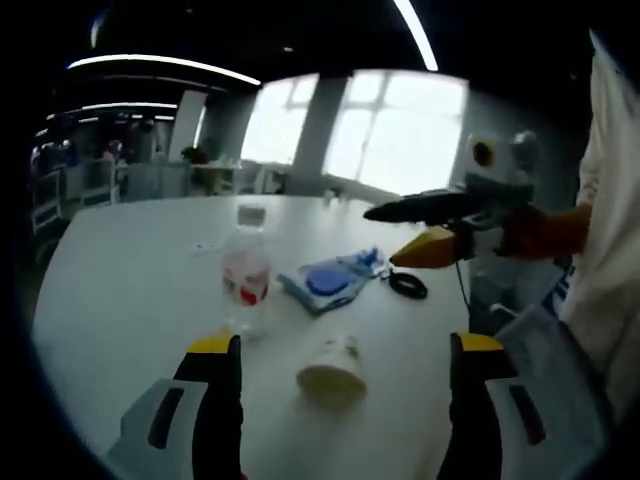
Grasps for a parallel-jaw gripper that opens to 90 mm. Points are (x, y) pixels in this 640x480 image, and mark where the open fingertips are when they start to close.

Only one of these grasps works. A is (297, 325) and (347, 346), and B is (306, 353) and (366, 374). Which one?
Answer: B

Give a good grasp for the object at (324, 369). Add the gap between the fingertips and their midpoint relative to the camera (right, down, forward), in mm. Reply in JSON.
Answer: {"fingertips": [[308, 350], [366, 372]], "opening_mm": 73, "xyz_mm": [-3, 133, 220]}

